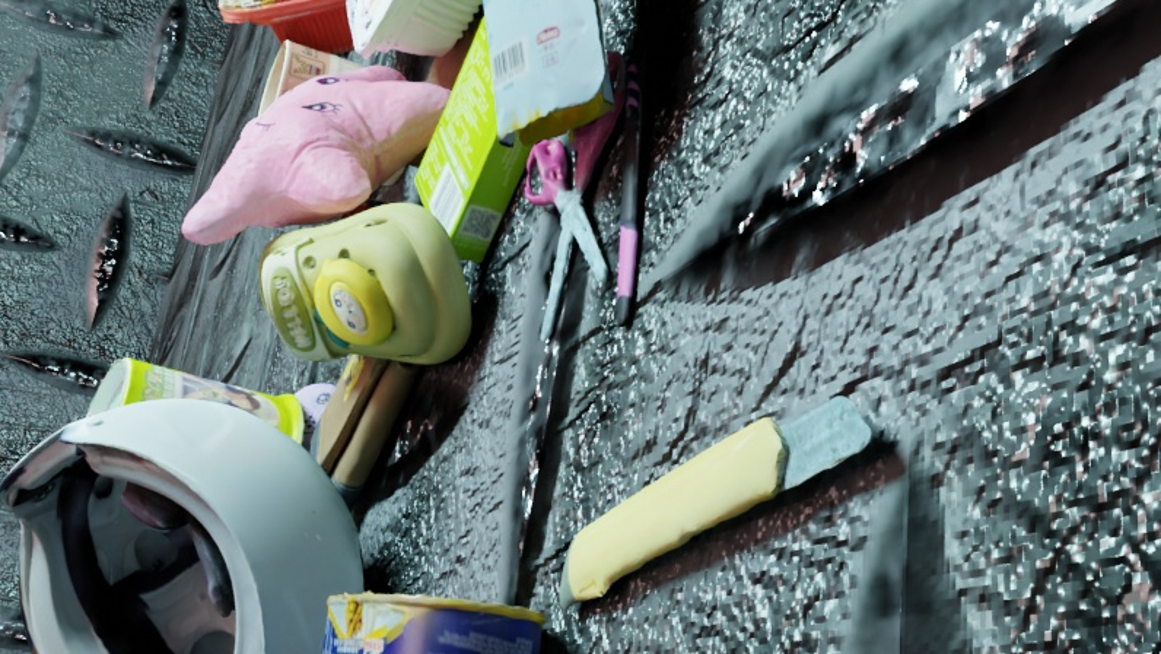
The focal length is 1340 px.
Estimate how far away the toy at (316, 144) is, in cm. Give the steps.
Edges: (197, 244), (406, 79)
True size ≈ 16.7 cm
Apparent size = √((406 - 197)² + (244 - 79)²) = 266 px
Depth = focal length × true size / apparent size = 1340 × 16.7 / 266 = 84.1 cm
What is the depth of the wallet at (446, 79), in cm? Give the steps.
Edges: (476, 19), (411, 164)
True size ≈ 10.1 cm
Apparent size = √((476 - 411)² + (164 - 19)²) = 159 px
Depth = focal length × true size / apparent size = 1340 × 10.1 / 159 = 85.1 cm
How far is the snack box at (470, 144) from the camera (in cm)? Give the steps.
Edges: (483, 24), (473, 261)
True size ≈ 12.8 cm
Apparent size = √((483 - 473)² + (261 - 24)²) = 237 px
Depth = focal length × true size / apparent size = 1340 × 12.8 / 237 = 72.4 cm
